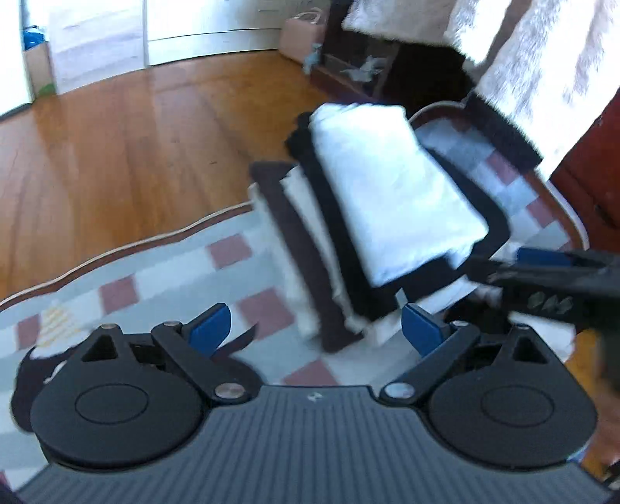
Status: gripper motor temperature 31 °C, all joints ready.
1. What's the as-the-crow-flies distance from the checked rug @ (136,279) to the spot at (298,46), in mm?
1229
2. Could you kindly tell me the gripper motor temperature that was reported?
31 °C
3. What depth does the camera see the spot at (335,213) at, in mm?
368
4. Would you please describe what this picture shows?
A gripper with blue-padded jaws is in front of a stack of folded black, white and dark brown fabric items on a patterned rug, with a wooden floor and white furniture behind.
5. How far is the checked rug @ (136,279) from me, looking through this camera, in mm?
430
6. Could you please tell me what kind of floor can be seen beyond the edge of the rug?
It is a shiny brown wooden floor.
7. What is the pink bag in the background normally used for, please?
Carrying personal belongings
